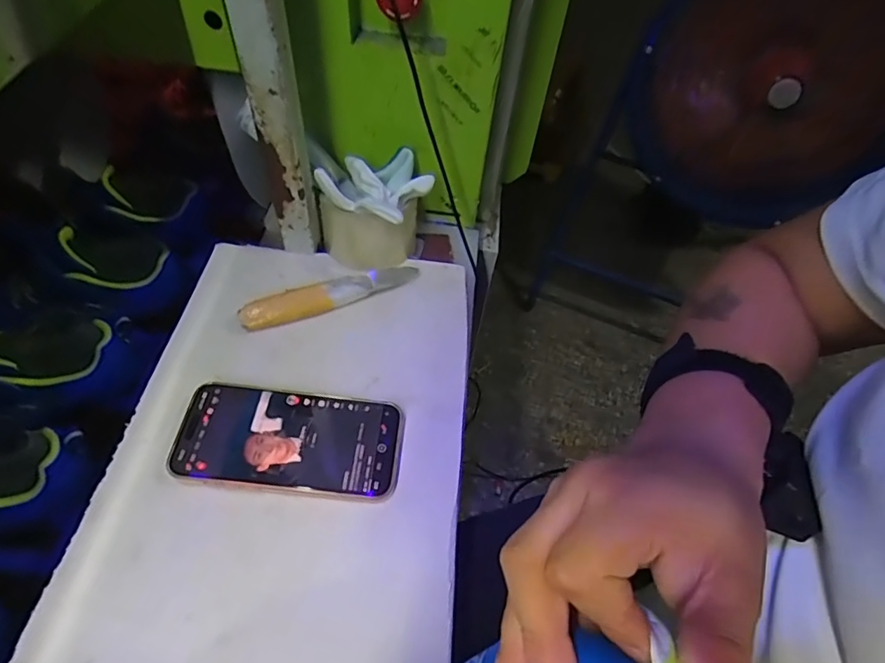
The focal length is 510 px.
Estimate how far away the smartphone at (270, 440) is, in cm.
39.7
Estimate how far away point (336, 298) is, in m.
0.47
